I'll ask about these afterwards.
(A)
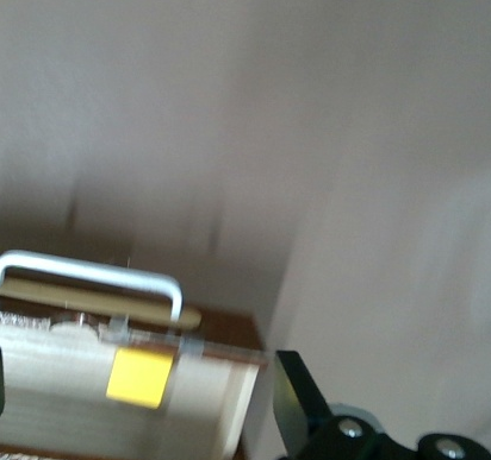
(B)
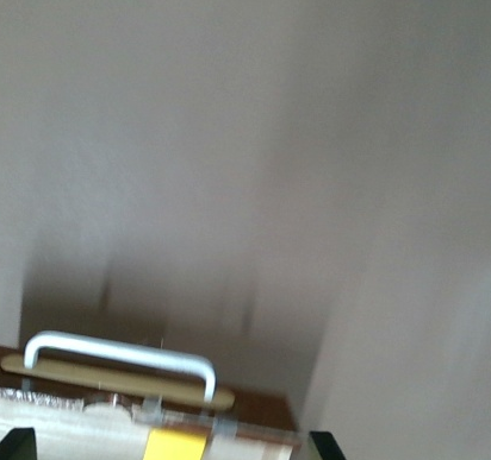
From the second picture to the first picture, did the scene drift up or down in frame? up
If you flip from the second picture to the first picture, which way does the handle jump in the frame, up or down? up
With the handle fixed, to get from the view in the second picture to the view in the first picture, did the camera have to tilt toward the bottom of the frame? yes
